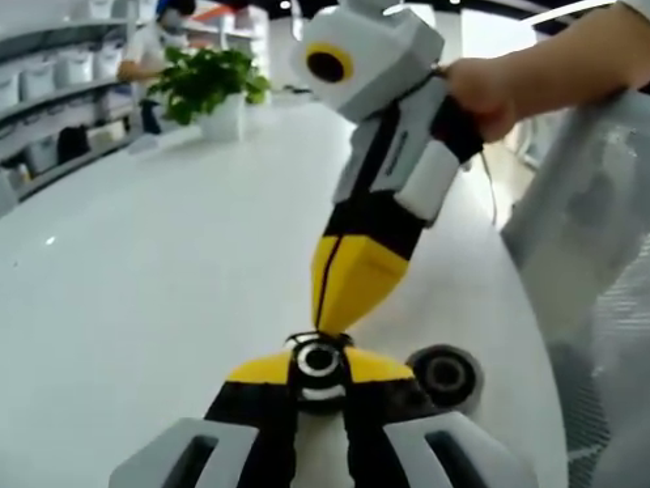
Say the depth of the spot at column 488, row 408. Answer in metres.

Around 0.107m

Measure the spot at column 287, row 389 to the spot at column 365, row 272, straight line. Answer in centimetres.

Around 5.7cm

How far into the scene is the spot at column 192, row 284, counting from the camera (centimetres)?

Around 20.2cm

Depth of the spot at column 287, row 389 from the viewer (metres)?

Around 0.079m

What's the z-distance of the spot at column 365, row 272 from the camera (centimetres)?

Around 11.4cm

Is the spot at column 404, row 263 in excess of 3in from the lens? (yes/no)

Yes

